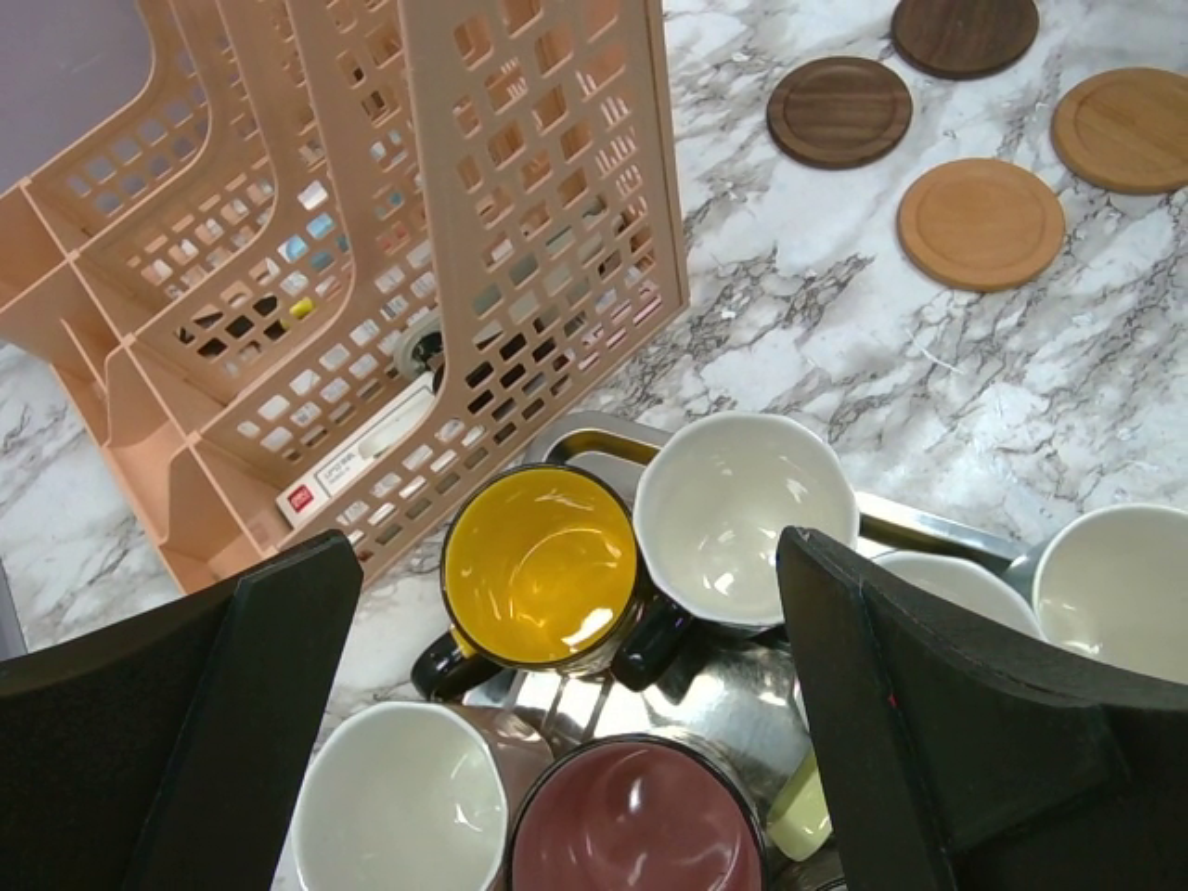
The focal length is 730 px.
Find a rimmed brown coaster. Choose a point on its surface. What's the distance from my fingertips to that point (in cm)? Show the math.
Where the fingertips would meet: pixel (565, 546), depth ~ 14.9 cm
Rimmed brown coaster: pixel (839, 112), depth ~ 46.3 cm
Forward = object depth - fingertip depth = 46.3 - 14.9 = 31.4 cm
Right of the fingertips ~ 16.0 cm
Down from the fingertips ~ -23.8 cm
Total distance = sqrt(forward**2 + right**2 + down**2) = sqrt(31.4**2 + 16.0**2 + (-23.8)**2) = 42.5 cm
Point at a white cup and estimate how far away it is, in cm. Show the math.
Position in the image: (736, 477)
Edges: (665, 592), (816, 437)
Size in the image = sqrt((816 - 665)**2 + (592 - 437)**2) = 216 px
Real size ~ 8.3 cm
Depth = focal length * real size / size in the image = 730 * 8.3 / 216 = 28.1 cm
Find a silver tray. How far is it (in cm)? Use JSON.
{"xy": [724, 695], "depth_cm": 35.7}
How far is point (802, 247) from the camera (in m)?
0.439
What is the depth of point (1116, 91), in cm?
43.4
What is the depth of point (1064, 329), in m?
0.395
